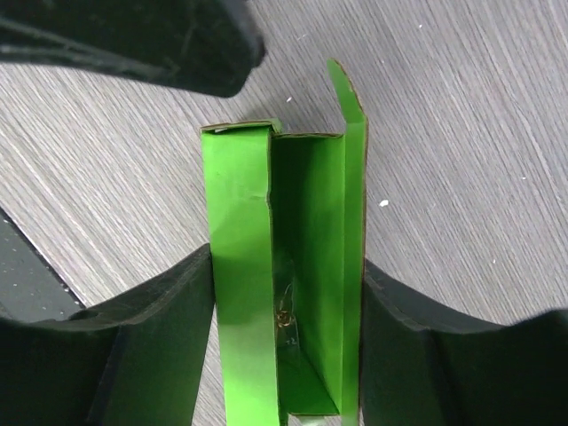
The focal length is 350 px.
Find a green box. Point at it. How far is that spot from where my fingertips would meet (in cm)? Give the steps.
Where the fingertips would meet: pixel (278, 254), depth: about 14.9 cm
Green box: pixel (285, 194), depth: about 19.0 cm
Ahead = object depth - fingertip depth = 19.0 - 14.9 = 4.1 cm
Right of the fingertips: about 0.3 cm
Down from the fingertips: about -2.8 cm
Straight-line distance = sqrt(ahead^2 + right^2 + down^2) = sqrt(4.1^2 + 0.3^2 + (-2.8)^2) = 5.0 cm
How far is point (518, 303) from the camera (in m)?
0.223
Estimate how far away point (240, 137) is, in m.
0.114
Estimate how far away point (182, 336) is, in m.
0.098
